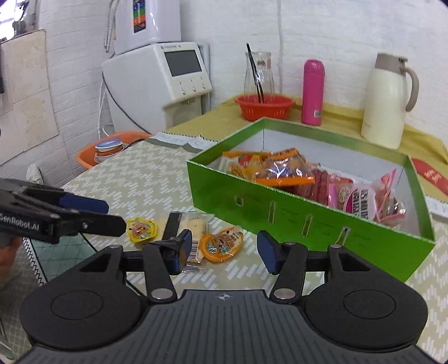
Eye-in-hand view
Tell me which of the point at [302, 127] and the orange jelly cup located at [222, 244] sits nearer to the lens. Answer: The orange jelly cup located at [222, 244]
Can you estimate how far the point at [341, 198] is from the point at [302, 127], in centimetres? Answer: 19.4 cm
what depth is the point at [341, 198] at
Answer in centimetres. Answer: 18.5 cm
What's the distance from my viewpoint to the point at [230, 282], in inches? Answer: 7.1 in
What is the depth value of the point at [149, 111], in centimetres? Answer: 70.6 cm
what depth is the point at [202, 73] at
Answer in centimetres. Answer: 72.3 cm
